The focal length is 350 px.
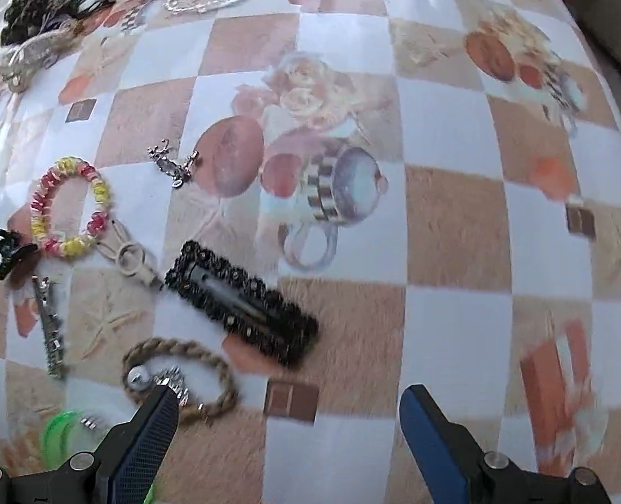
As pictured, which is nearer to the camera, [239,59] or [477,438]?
[477,438]

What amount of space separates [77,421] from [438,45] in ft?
1.14

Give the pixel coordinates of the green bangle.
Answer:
(61,432)

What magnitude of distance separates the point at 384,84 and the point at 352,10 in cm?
8.3

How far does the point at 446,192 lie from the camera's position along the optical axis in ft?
0.59

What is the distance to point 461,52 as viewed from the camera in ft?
0.67

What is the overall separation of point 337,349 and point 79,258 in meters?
0.16

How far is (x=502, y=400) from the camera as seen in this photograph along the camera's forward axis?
153mm

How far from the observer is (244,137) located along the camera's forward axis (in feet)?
0.63

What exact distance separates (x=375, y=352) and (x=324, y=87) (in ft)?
0.51

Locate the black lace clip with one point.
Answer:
[241,302]

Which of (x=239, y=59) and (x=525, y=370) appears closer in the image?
(x=525, y=370)

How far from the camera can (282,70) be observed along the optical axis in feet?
0.66

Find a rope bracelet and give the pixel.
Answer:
[185,373]

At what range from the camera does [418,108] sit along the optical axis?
19.2 cm

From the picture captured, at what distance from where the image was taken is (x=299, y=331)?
159 millimetres

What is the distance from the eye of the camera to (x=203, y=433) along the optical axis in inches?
6.05

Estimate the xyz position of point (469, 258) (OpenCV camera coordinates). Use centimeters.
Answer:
(8.4, 0.1, 17.1)

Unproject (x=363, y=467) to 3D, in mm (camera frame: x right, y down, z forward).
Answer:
(28, 107, 148)
